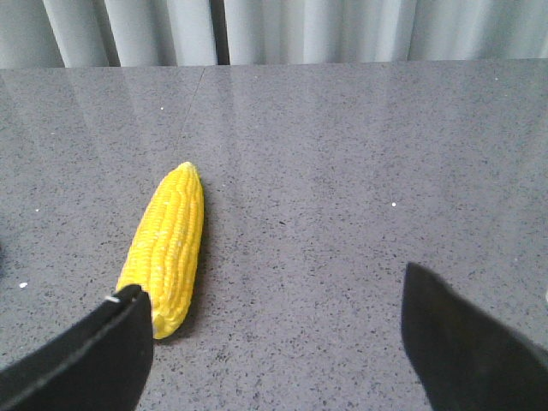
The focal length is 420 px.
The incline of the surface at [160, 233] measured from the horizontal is 4°.
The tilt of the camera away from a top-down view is 49°.
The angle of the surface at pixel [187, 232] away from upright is 33°.
